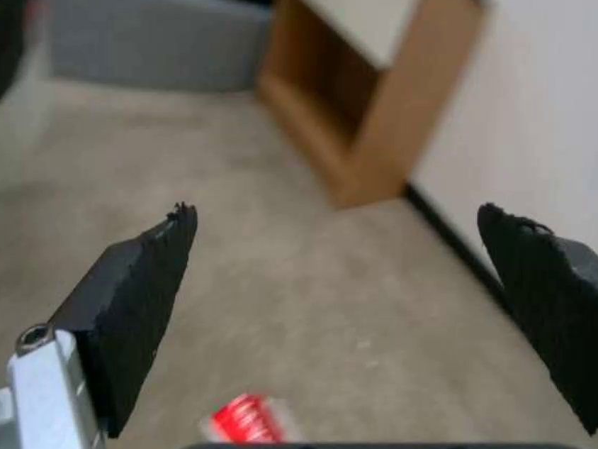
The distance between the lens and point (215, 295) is 54.7 cm.
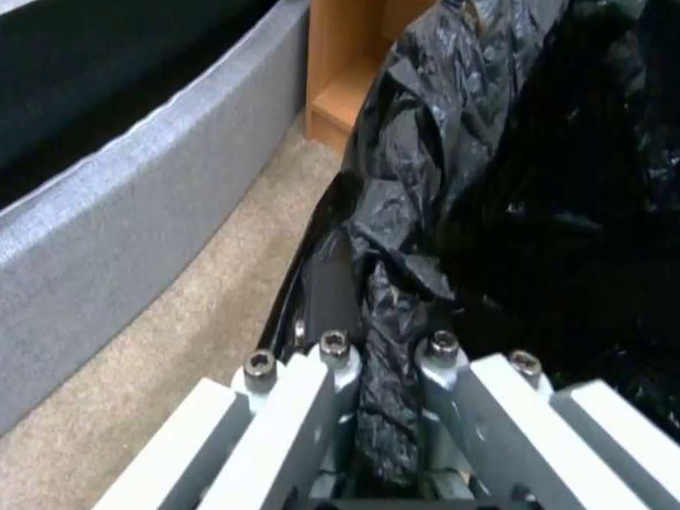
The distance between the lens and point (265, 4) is 59.7 cm.
